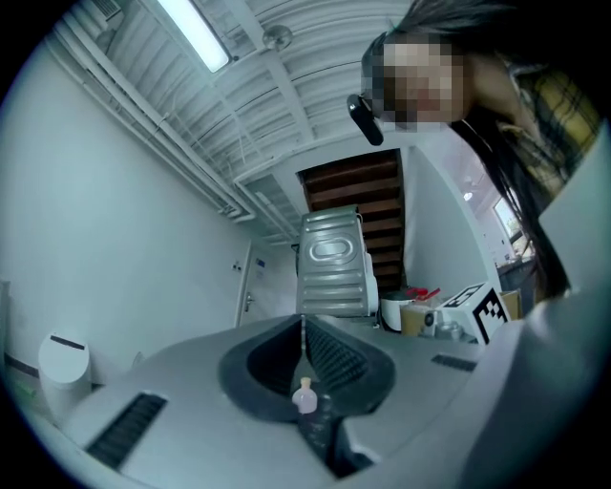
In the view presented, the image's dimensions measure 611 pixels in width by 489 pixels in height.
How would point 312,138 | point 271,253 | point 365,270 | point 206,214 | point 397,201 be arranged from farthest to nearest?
point 271,253, point 206,214, point 397,201, point 312,138, point 365,270

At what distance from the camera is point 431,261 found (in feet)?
4.111

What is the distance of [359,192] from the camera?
164.4cm

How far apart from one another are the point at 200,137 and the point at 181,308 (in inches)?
79.95

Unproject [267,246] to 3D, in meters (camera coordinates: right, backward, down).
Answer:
(-0.793, -3.077, 0.055)

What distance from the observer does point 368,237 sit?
79.48 inches

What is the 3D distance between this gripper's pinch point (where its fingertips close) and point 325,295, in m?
0.841

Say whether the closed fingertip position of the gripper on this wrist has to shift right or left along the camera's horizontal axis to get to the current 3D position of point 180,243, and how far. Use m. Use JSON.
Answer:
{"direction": "left", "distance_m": 1.488}

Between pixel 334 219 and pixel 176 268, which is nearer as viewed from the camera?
pixel 334 219

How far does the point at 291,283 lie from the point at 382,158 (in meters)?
3.380

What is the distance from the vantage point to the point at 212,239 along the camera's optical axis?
1.864 meters

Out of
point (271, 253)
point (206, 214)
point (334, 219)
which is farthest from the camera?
point (271, 253)

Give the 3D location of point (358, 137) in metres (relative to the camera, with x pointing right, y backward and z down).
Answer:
(0.520, -1.150, -1.033)

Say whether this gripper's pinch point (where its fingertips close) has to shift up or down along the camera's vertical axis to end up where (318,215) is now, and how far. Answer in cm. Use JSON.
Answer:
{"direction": "up", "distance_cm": 29.6}

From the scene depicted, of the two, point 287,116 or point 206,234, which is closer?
point 287,116

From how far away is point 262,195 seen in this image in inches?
72.76

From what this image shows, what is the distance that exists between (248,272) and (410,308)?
93.79 inches

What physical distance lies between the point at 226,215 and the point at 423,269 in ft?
9.493

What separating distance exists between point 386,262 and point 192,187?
303.9 centimetres

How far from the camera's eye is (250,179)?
165.2 cm

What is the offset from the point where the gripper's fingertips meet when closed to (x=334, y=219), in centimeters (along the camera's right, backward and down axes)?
(23.0, -99.9, -25.2)

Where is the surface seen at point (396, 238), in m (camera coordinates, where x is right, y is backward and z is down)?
(1.343, -1.889, -0.089)

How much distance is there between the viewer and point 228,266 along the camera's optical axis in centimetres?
206.4

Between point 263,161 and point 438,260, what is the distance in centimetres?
212.5

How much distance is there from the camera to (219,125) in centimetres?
117.9

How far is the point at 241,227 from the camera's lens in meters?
2.423

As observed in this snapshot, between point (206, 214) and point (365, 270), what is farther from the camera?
point (206, 214)
